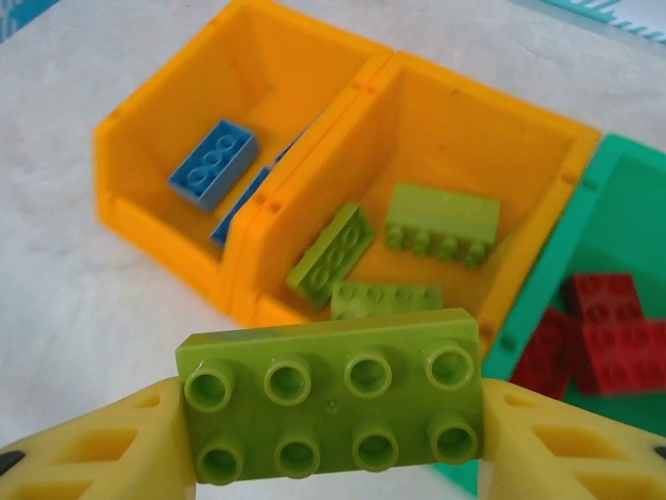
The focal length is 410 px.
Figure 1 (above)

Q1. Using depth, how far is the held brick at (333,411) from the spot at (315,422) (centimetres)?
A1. 0.4 centimeters

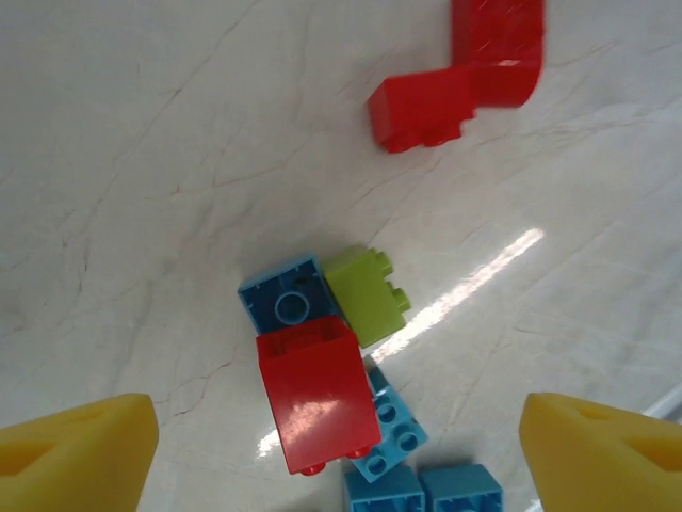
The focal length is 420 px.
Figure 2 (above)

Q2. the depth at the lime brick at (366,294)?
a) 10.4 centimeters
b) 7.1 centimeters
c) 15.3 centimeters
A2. c)

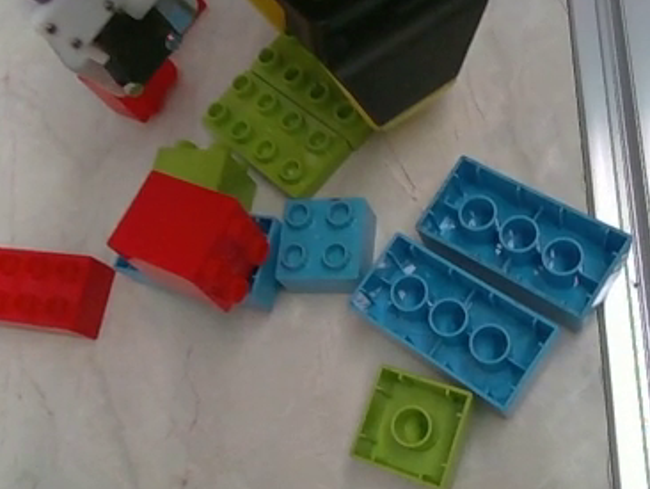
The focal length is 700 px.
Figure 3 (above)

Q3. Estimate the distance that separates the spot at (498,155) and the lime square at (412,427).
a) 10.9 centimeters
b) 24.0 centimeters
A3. a)

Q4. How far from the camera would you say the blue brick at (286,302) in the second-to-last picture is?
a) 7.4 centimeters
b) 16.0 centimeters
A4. b)

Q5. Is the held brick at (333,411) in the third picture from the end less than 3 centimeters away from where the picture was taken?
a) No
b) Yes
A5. a)

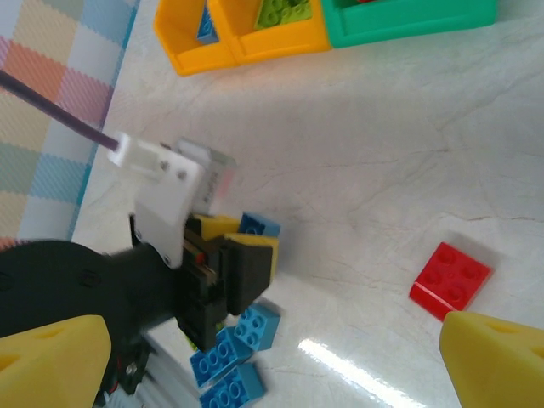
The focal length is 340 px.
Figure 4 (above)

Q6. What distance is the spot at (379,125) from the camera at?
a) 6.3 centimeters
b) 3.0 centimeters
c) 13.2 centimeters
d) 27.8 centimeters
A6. d)

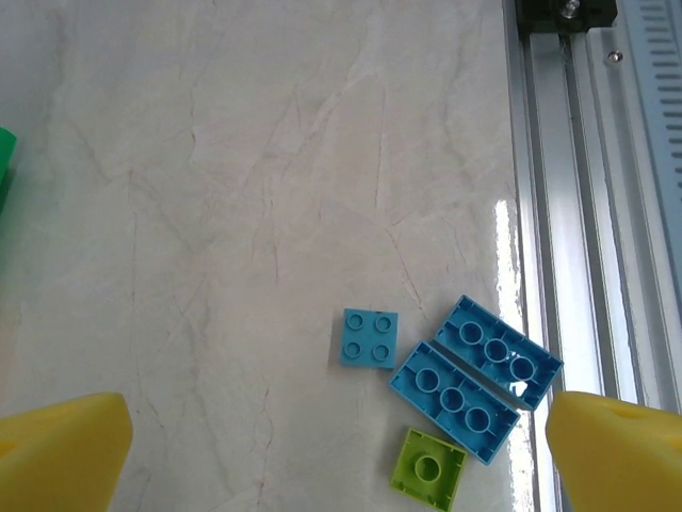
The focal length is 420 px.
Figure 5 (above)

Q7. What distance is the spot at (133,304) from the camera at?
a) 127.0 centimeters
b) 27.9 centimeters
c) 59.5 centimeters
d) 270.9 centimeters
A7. b)

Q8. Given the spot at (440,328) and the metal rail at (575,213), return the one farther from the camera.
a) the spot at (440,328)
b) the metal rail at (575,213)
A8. b)

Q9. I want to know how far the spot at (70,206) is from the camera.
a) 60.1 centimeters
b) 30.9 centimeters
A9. b)

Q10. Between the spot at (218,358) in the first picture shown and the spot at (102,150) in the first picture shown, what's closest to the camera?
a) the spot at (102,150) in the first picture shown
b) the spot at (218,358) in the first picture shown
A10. b)

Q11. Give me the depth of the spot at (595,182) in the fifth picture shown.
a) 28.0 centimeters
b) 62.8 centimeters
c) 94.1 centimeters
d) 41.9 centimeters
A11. a)

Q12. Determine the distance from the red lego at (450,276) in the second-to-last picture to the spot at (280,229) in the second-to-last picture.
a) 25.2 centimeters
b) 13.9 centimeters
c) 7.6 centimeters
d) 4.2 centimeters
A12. b)

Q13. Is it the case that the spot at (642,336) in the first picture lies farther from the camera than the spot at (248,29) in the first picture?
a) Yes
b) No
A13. b)

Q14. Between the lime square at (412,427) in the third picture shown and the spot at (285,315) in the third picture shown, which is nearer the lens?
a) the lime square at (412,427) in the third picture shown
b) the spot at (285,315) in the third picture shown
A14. a)

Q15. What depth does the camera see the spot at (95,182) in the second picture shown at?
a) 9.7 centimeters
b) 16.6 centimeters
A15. b)

